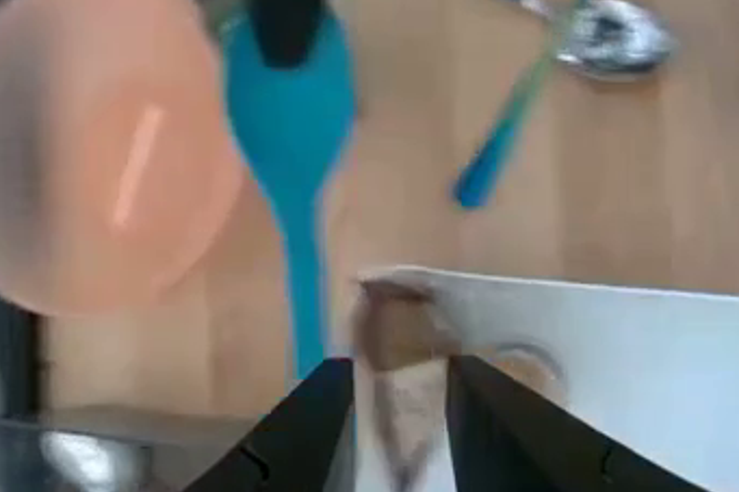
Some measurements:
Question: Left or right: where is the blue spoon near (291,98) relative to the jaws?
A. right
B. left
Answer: B

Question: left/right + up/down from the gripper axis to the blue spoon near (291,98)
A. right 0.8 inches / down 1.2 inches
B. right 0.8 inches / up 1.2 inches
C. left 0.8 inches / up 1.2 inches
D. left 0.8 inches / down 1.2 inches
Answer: C

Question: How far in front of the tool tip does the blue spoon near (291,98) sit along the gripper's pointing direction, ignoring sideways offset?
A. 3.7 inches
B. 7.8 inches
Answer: A

